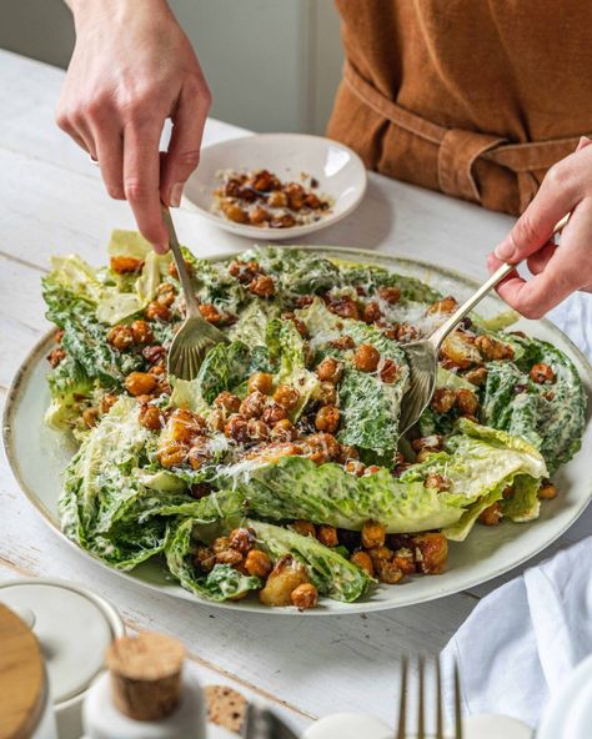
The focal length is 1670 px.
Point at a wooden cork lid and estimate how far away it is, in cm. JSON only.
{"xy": [146, 674], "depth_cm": 58.6}
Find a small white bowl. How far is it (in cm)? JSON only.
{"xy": [287, 167], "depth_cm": 122.2}
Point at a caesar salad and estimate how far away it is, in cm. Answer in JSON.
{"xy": [291, 422], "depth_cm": 89.9}
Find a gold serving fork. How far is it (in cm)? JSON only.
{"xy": [431, 351], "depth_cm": 93.0}
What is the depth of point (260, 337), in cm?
96.0
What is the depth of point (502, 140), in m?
1.192
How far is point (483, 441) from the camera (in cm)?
89.8
